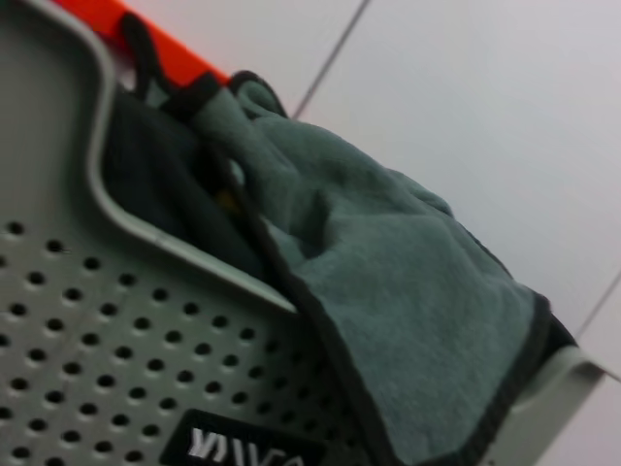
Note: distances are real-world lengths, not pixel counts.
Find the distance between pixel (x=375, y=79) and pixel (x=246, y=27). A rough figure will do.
roughly 4 inches
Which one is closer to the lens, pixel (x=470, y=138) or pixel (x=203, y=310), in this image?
Pixel (x=203, y=310).
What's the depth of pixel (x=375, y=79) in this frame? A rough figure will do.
17 inches or so.
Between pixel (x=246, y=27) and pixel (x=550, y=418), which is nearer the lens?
Looks like pixel (x=550, y=418).
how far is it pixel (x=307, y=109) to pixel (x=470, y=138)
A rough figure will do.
Around 6 inches, point to point.
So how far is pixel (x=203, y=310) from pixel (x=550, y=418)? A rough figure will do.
approx 7 inches
